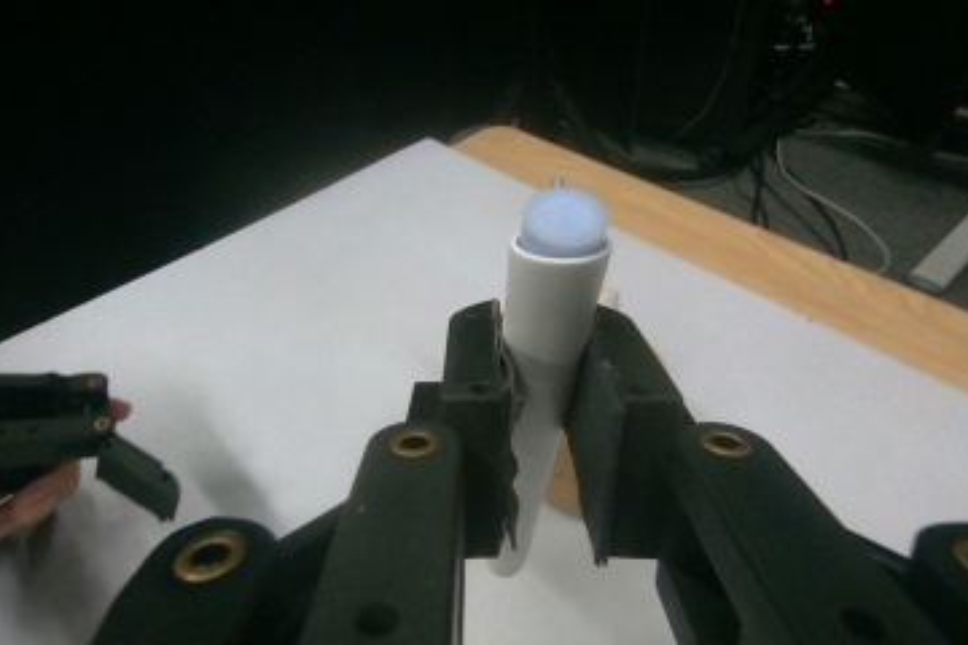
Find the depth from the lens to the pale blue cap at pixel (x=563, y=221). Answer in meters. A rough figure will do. It's 0.08 m away.
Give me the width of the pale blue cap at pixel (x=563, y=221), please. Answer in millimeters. Approximately 11 mm.
